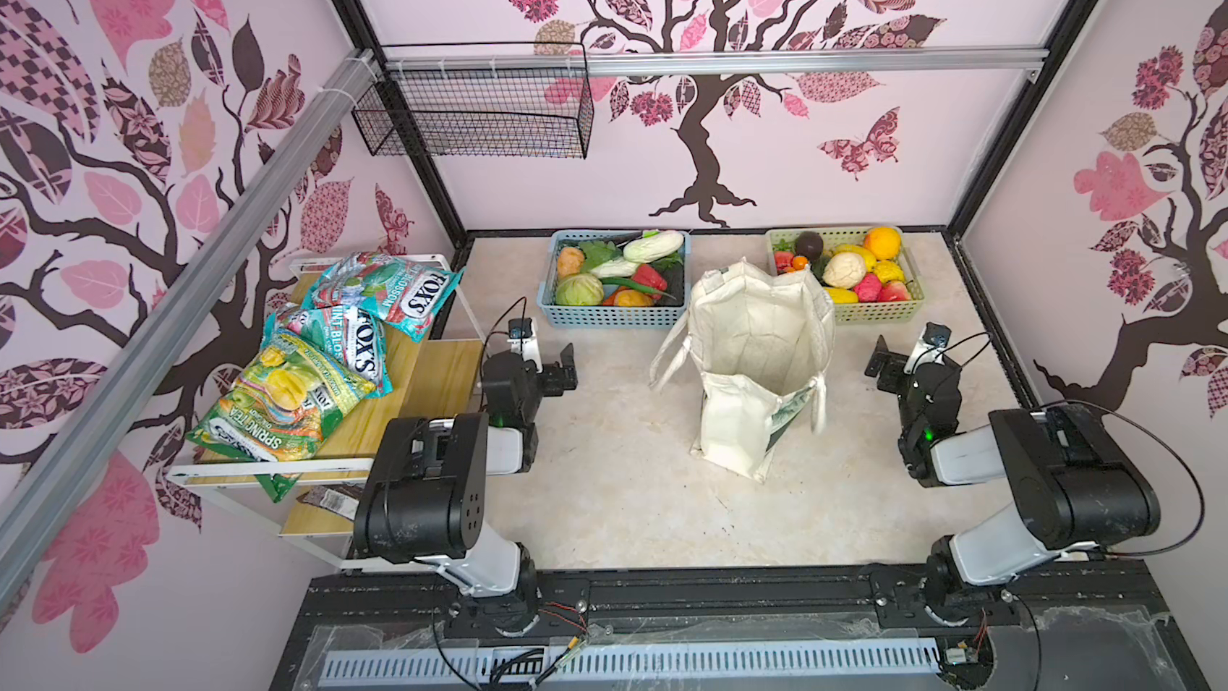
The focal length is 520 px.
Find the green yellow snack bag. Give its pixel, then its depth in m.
(293, 388), 0.550 m
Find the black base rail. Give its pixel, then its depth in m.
(1033, 628), 0.711 m
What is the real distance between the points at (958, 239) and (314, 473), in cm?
131.2
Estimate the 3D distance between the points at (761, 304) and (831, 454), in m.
0.28
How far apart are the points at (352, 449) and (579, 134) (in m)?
0.54
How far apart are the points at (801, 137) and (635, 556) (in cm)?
84.0
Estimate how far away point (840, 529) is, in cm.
82.6
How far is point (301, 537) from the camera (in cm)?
67.5
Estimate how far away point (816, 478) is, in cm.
87.7
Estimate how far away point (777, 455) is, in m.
0.90
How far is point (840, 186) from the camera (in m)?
1.19
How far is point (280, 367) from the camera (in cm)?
55.9
